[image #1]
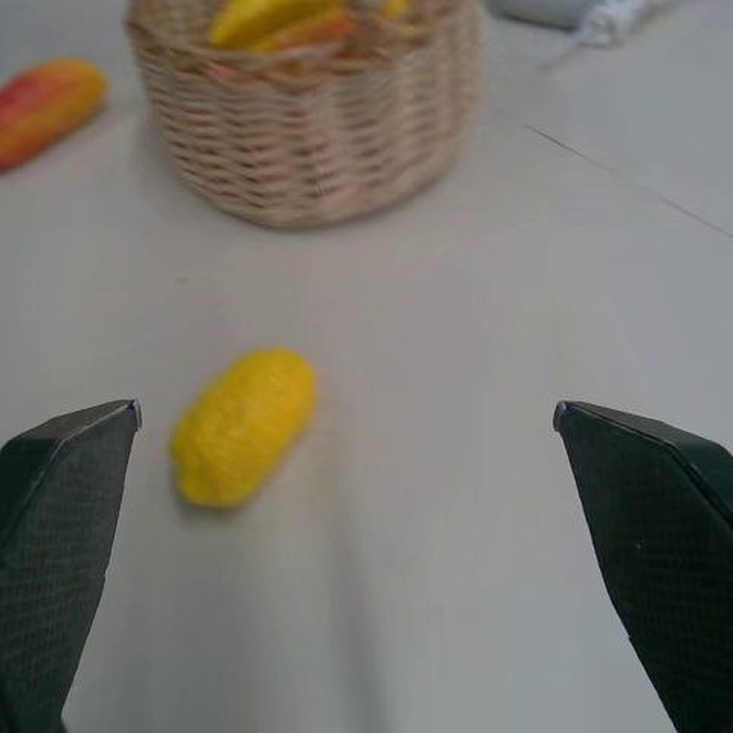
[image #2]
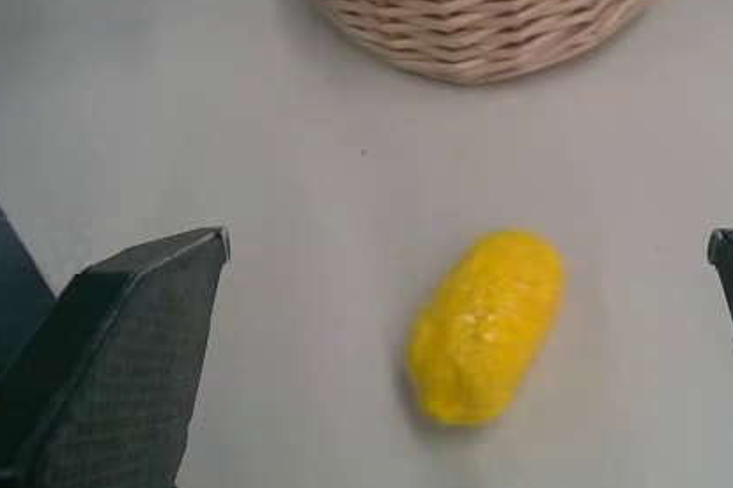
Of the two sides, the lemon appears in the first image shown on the left.
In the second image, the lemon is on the right.
